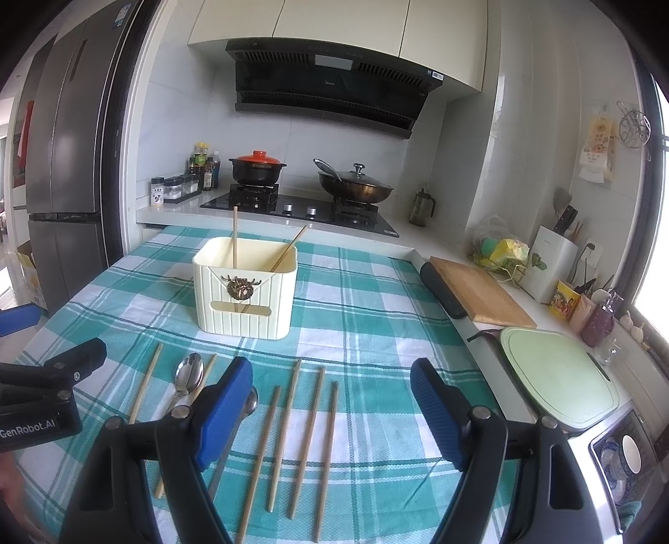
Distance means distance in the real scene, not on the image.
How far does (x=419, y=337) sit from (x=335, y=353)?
190 millimetres

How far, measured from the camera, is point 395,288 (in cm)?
67.2

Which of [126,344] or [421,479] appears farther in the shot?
[126,344]

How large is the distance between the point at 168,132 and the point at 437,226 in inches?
51.38

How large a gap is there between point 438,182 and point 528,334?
0.965 meters

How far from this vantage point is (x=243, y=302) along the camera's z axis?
0.376 metres

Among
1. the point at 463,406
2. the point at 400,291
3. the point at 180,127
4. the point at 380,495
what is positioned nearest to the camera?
the point at 463,406

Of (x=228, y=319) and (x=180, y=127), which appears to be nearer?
(x=228, y=319)

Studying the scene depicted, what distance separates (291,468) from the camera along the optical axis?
0.770ft

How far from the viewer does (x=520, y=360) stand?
35.4 centimetres

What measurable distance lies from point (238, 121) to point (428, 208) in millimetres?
1102

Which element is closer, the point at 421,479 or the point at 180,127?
the point at 421,479

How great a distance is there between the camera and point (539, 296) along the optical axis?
680 mm

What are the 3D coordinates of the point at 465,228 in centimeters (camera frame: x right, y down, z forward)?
(53.6, -24.4, 90.1)

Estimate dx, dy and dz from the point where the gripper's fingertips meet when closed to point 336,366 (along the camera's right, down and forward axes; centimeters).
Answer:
(0.9, 8.6, 26.7)

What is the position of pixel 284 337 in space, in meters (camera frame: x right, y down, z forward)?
(-0.079, 0.082, 0.433)

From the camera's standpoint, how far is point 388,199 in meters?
1.324

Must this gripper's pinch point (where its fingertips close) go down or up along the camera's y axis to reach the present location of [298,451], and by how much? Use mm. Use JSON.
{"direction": "down", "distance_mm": 153}

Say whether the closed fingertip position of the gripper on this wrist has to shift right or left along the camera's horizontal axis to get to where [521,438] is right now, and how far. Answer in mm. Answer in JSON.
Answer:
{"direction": "right", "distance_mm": 65}

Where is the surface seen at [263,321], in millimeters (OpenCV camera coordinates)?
(-107, 51, 398)

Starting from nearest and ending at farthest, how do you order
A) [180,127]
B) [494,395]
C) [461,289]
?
[494,395]
[461,289]
[180,127]

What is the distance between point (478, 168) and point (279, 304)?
3.051 ft

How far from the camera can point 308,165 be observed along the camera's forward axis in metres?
1.236

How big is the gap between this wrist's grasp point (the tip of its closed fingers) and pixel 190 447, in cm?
8.4

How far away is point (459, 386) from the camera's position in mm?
391

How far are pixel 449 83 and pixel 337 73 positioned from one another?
0.500 meters

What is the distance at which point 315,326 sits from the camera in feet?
1.564
